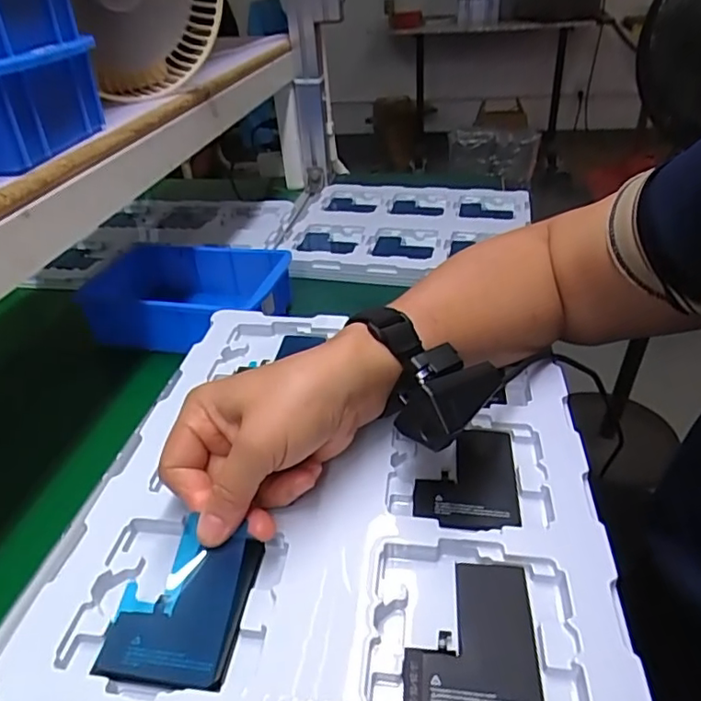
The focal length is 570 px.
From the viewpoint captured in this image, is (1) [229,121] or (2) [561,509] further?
(1) [229,121]

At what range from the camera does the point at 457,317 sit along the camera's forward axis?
13.65 inches

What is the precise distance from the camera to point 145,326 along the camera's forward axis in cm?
55.5

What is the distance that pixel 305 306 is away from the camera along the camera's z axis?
2.366 feet

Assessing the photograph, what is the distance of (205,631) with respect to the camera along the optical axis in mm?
265

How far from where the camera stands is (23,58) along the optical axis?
0.34m

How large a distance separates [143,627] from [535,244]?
0.33m

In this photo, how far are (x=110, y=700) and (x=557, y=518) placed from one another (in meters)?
0.23

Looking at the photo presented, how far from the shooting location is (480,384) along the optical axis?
1.045ft

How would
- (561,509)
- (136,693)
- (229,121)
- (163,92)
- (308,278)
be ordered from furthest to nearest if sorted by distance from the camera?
1. (308,278)
2. (229,121)
3. (163,92)
4. (561,509)
5. (136,693)

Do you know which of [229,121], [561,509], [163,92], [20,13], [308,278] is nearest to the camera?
[561,509]

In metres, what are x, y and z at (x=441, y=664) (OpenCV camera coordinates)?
(0.040, 0.139, 0.251)

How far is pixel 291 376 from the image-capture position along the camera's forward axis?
0.943 feet

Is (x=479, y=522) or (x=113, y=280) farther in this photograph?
(x=113, y=280)

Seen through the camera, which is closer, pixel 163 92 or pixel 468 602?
pixel 468 602

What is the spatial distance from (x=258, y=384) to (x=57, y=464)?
1.348ft

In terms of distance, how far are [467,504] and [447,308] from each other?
0.12m

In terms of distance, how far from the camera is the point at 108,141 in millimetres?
436

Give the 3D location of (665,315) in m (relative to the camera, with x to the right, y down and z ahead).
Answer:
(0.203, -0.023, 0.364)

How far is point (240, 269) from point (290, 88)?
0.38m

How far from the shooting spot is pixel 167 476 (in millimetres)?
291

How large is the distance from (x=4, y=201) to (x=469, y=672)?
0.36 meters

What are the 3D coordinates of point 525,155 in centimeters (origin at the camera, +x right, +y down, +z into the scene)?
(78.4, -87.1, 253.0)
